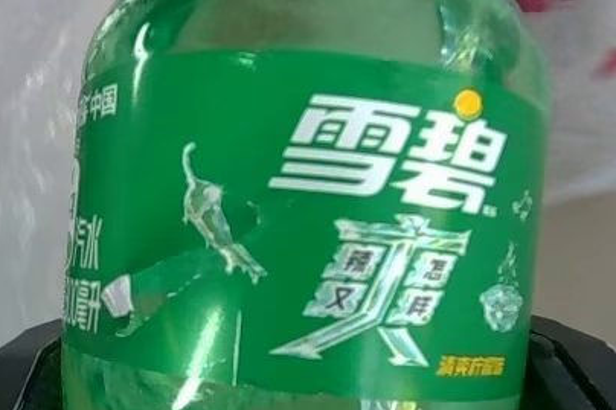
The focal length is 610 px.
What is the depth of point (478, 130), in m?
0.06
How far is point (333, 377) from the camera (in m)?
0.06
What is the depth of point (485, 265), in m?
0.07
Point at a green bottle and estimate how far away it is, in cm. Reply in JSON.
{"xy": [313, 105], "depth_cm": 6.1}
